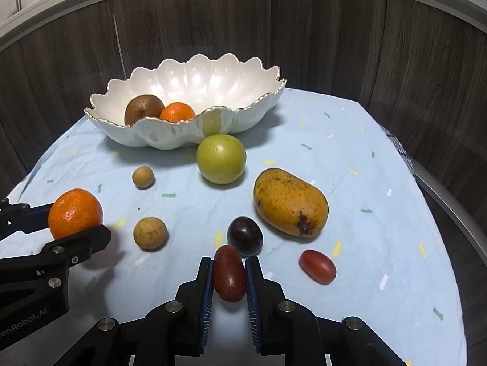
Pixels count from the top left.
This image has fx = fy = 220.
If I'm looking through this camera, how far away is the green round fruit @ (220, 159)? Measure in m.
0.193
Checking: how far is the mango from my camera right now? Measure in m.
0.157
Which is the far one, the dark plum or the light blue cloth?
light blue cloth
depth of the dark red oblong fruit @ (230, 273)
Measure in m.
0.108
Does the width of the green round fruit @ (220, 159) exceed 0.097 m?
no
